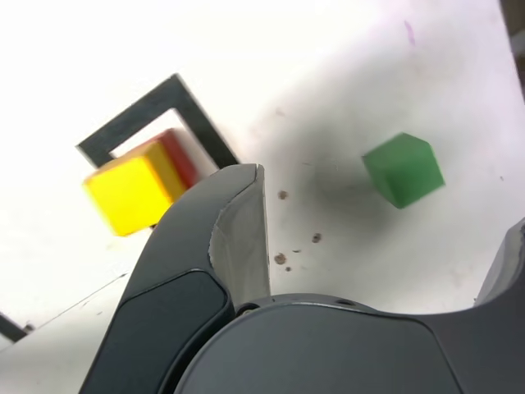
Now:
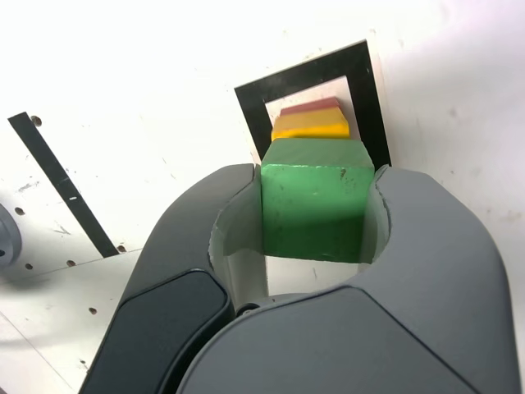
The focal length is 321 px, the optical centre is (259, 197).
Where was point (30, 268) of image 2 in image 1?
out of view
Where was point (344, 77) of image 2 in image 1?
[173, 109]
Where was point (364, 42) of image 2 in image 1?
[175, 75]
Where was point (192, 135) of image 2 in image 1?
[55, 199]
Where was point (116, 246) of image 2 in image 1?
[23, 327]
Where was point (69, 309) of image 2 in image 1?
out of view
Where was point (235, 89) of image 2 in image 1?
[77, 146]
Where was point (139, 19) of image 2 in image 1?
out of view
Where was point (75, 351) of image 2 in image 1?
out of view
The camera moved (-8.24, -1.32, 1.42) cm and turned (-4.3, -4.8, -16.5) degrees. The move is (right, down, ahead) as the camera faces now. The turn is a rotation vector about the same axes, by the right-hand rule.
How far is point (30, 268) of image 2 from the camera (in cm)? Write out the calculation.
Same point in image 1: out of view, so can't triangulate
Estimated depth ≈ 34.1 cm
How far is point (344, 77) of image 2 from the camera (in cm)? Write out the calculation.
Same point in image 1: (173, 109)
Lens distortion: small
Corrected for the turn = (173, 109) rotated by (4.3, 4.8, 16.5) degrees = (231, 67)
Parallax in x = 231 − 344 = -113 px
Pixels from centre = 231 − 259 = -28 px
Depth = (focal length × move right − pixels from centre × move ahead) ÷ parallax = (321 × (-8.24) − (-28) × 1.42) ÷ (-113) = (-2645.04 − (-39.76)) ÷ (-113) = -2605.28 ÷ (-113) = 23.1 cm
